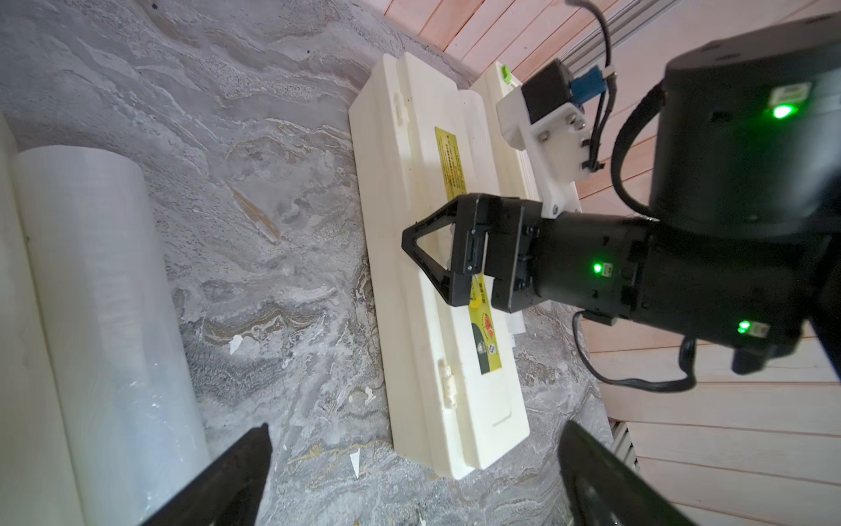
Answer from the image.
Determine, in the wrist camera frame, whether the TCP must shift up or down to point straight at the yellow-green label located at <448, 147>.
up
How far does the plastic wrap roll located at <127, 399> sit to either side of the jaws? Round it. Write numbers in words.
left thirteen centimetres
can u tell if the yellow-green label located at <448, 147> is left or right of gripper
right
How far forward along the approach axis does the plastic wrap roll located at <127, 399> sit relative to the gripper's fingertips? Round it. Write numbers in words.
three centimetres
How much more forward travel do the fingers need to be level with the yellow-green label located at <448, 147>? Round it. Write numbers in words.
twenty-four centimetres
